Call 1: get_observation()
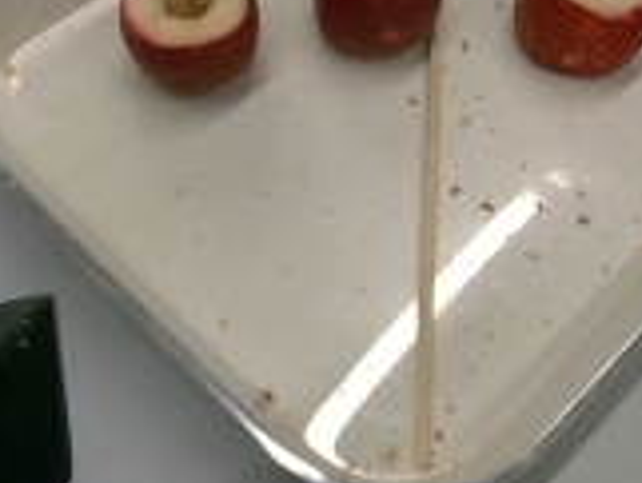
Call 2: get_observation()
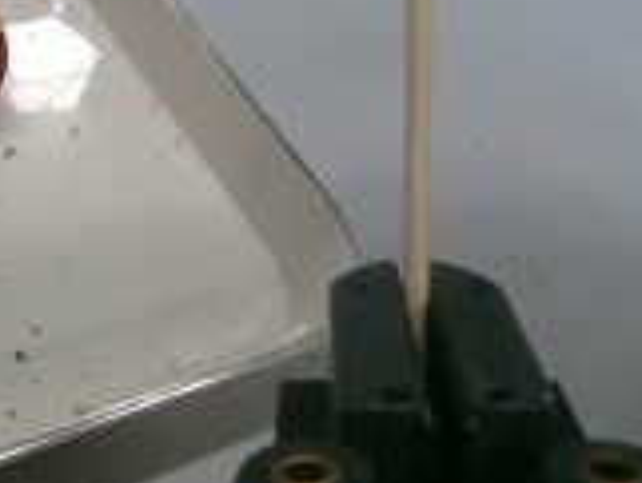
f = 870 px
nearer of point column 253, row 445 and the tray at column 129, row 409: tray at column 129, row 409
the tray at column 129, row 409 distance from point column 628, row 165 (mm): 207
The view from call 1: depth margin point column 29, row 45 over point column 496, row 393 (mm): 40
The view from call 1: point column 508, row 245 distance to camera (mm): 174
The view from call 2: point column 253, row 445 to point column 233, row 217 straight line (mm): 56
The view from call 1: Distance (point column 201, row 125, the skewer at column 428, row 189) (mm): 50
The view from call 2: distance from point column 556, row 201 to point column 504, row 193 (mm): 18
